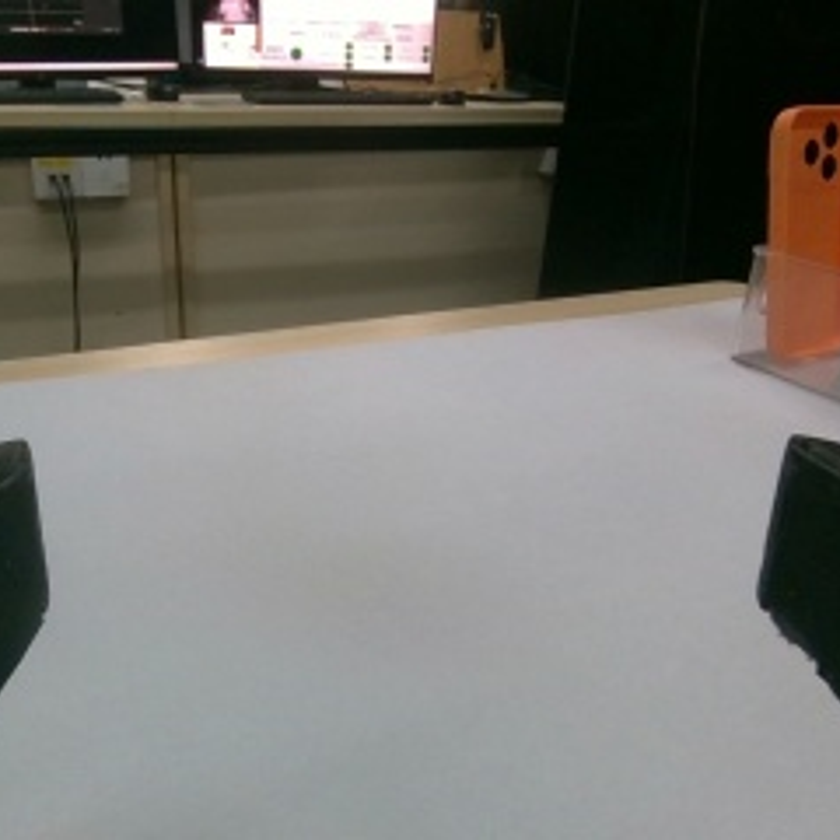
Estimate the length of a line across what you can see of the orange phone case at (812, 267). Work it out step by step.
Real span ≈ 15.2 cm
Edges: (809, 356), (820, 107)
Span in pixels = √((820 − 809)² + (356 − 107)²) = 249 px
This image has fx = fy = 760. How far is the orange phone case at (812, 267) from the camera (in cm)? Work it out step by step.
Depth = focal length × real span ÷ span in pixels = 760 × 15.2 ÷ 249 = 46.4 cm
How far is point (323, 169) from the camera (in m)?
1.598
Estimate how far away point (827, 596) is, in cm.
8.2
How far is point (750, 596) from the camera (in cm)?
27.6
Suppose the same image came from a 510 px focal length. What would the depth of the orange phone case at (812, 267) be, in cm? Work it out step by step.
Depth = focal length × real span ÷ span in pixels = 510 × 15.2 ÷ 249 = 31.1 cm
